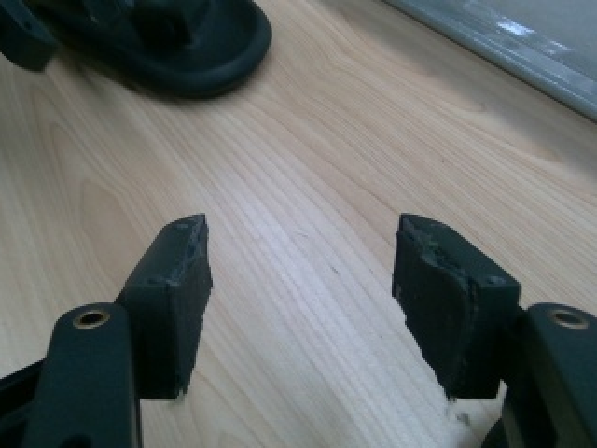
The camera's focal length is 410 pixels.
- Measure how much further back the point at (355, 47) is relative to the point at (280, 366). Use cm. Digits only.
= 11.6
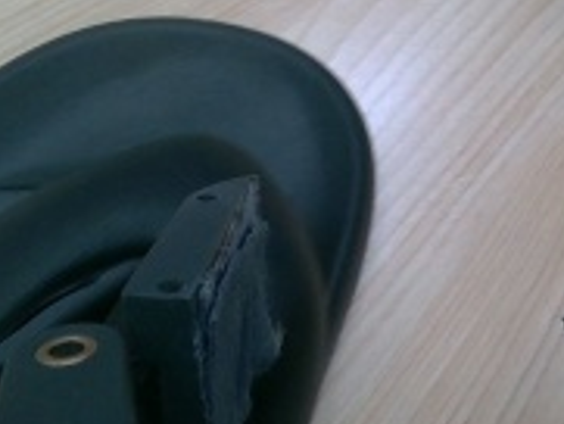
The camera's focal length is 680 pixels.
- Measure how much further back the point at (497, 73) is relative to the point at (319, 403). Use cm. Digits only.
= 4.9
